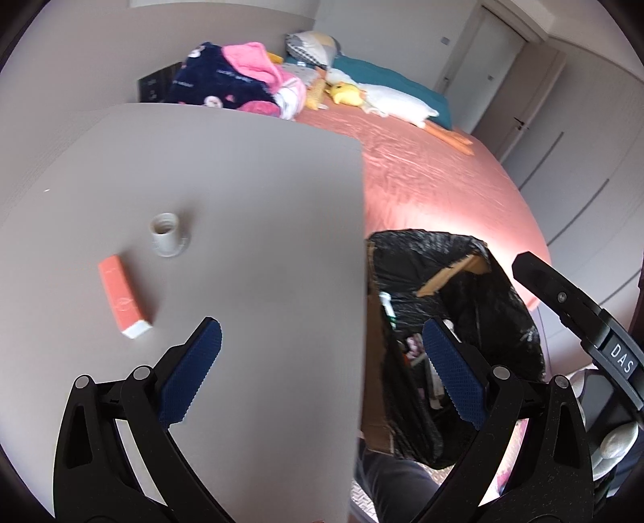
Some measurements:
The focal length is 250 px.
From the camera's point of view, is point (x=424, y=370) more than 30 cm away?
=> Yes.
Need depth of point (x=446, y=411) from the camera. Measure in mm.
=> 414 mm.
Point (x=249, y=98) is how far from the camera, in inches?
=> 17.8 in.
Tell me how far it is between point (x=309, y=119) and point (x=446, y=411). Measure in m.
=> 1.169 m.
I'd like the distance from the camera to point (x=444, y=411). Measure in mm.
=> 417 mm.
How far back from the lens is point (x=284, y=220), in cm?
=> 24.2 cm.
